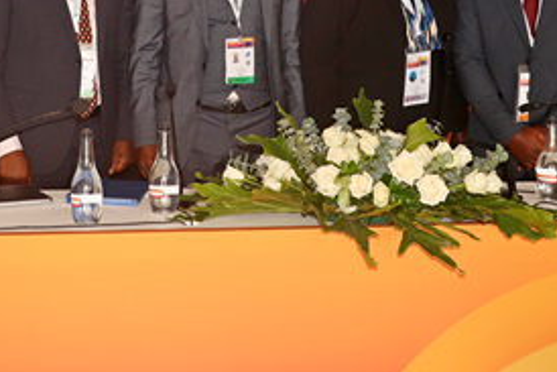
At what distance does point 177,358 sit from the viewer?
91.1 inches

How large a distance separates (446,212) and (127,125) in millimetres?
1467

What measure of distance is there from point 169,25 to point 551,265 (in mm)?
1626

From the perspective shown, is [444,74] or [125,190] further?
[444,74]

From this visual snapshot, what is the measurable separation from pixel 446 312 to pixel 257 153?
1328 millimetres

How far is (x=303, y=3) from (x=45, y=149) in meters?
1.21

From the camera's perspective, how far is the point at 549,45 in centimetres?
366

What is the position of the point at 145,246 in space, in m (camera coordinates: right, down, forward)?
(-0.32, 0.15, 2.28)

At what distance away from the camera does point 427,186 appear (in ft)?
7.79

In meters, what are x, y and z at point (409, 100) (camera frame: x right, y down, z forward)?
(0.50, -0.33, 3.69)

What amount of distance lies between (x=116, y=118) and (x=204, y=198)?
1112mm

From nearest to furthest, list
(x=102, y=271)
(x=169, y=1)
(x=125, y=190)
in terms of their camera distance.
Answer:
(x=102, y=271), (x=125, y=190), (x=169, y=1)

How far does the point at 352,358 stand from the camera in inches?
95.2

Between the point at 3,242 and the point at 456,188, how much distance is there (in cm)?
116

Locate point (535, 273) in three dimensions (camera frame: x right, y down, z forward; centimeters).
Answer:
(64, 21, 252)

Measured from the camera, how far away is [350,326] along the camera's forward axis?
7.90 ft

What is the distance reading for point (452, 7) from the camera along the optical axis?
378 centimetres

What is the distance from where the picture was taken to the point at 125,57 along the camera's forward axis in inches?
141

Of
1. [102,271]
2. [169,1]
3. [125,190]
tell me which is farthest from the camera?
[169,1]

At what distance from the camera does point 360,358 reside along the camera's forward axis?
2.42 meters

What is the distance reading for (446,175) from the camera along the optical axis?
8.31 ft

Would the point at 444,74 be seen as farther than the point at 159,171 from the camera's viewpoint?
Yes

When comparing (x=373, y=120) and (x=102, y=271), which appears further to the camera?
(x=373, y=120)
